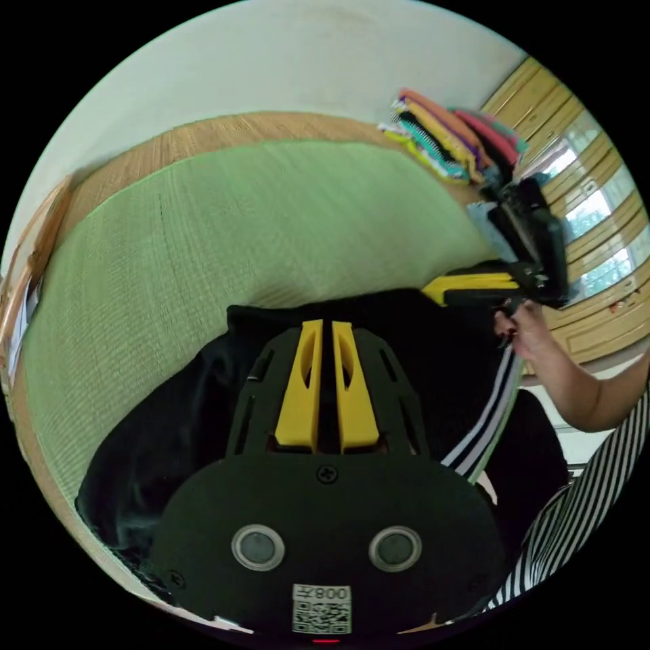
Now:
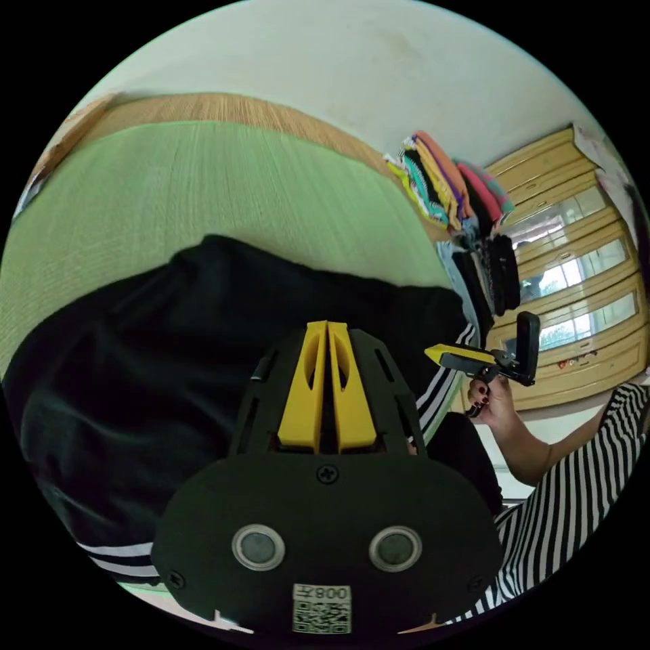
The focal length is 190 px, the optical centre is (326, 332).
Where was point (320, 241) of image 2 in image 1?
[353, 257]
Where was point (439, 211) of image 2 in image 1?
[458, 169]
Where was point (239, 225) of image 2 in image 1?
[260, 273]
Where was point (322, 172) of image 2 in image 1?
[326, 171]
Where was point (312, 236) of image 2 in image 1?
[343, 255]
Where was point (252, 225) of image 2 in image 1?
[275, 268]
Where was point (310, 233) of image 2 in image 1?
[339, 252]
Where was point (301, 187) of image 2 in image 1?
[310, 198]
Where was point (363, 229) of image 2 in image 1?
[393, 222]
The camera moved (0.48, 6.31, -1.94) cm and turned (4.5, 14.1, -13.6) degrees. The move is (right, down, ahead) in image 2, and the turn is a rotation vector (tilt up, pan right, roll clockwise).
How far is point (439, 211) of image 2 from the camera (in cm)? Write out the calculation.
Same point in image 1: (458, 169)
Lens distortion: too large to triangulate
Depth ≈ 59.9 cm
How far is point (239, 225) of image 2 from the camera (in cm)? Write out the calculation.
Same point in image 1: (260, 273)
Lens distortion: too large to triangulate
Depth ≈ 20.3 cm
